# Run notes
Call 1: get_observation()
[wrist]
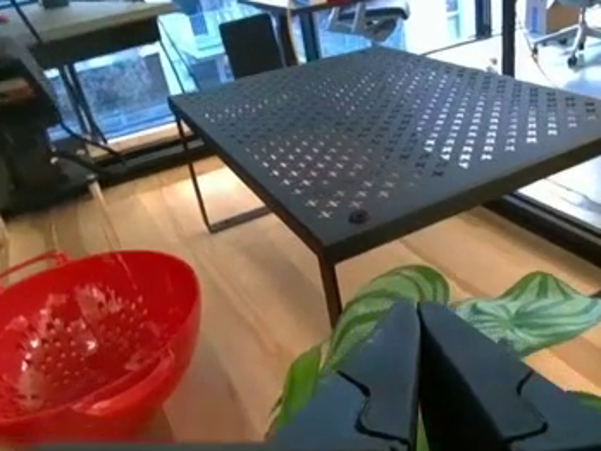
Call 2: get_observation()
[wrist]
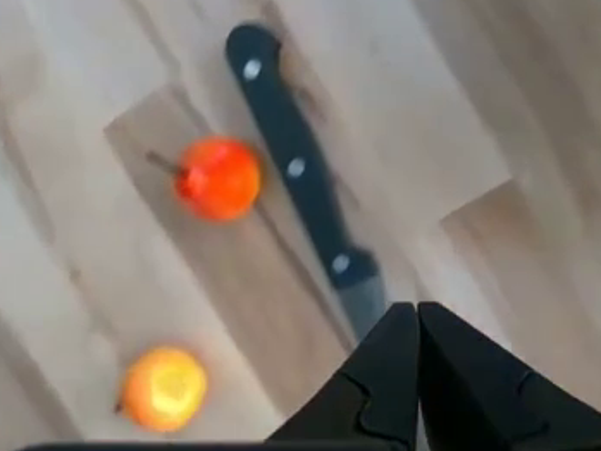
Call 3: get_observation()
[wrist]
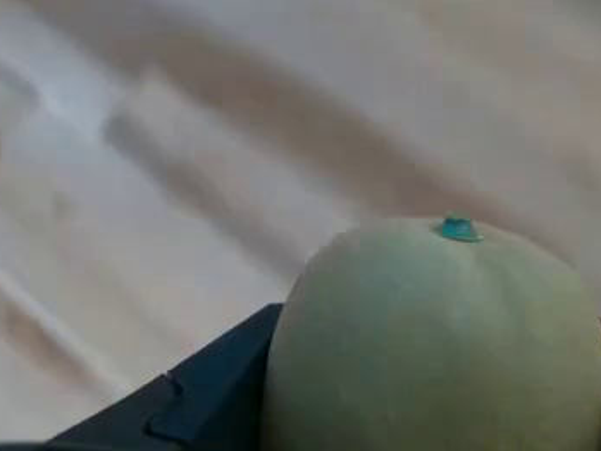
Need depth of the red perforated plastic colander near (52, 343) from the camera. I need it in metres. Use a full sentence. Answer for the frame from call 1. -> Measured from the camera, the red perforated plastic colander near (52, 343) is 0.370 metres away.
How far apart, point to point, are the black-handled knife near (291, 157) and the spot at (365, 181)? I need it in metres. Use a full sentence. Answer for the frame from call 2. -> Between the black-handled knife near (291, 157) and the spot at (365, 181), the distance is 0.030 metres.
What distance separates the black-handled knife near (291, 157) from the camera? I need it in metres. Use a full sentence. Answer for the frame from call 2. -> The camera depth at the black-handled knife near (291, 157) is 0.212 metres.
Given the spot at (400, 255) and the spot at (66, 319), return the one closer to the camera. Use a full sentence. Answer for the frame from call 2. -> In the comparison between the spot at (400, 255) and the spot at (66, 319), the closer to the camera is the spot at (400, 255).
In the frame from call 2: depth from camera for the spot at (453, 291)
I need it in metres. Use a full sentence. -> The image puts the spot at (453, 291) at a depth of 0.214 metres.
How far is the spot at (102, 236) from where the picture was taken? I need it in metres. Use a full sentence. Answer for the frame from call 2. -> In camera coordinates, the spot at (102, 236) has a depth of 0.249 metres.
